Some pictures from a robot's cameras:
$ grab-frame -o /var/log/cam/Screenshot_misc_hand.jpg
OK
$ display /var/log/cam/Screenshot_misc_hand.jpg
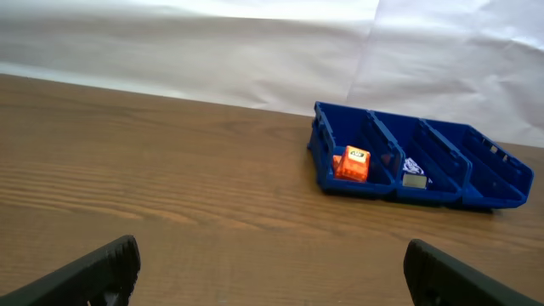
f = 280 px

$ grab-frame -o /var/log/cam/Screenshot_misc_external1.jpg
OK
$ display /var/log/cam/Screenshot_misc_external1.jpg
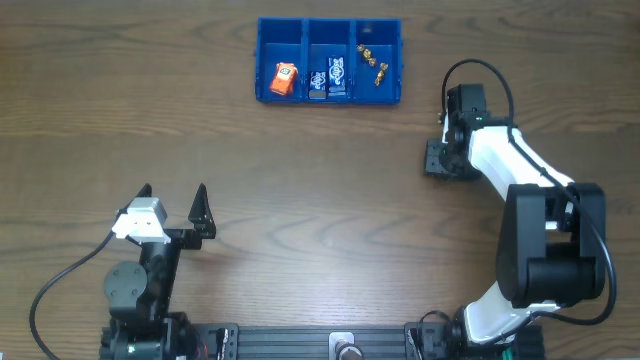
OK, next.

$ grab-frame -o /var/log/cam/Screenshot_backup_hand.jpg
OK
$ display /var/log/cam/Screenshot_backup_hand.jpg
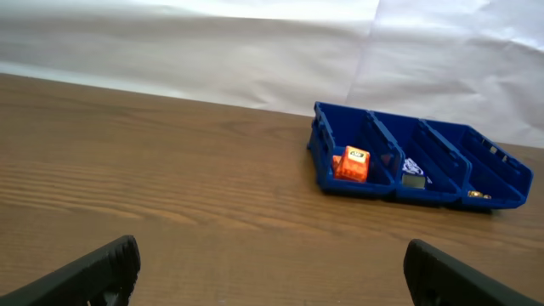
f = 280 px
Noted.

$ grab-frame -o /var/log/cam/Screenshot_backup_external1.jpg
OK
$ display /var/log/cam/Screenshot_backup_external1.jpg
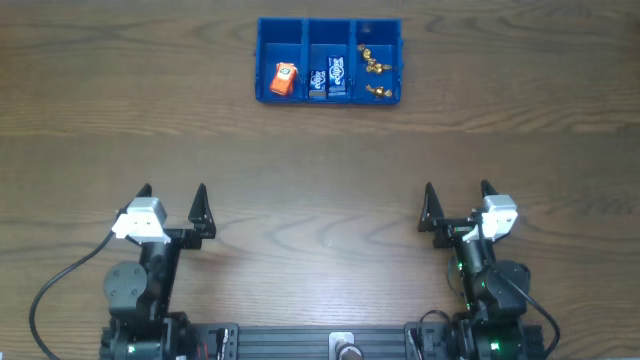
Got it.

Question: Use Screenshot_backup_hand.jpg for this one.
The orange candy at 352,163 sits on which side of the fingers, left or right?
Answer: Should be right.

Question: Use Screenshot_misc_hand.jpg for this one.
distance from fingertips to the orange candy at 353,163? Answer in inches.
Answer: 12.7 inches.

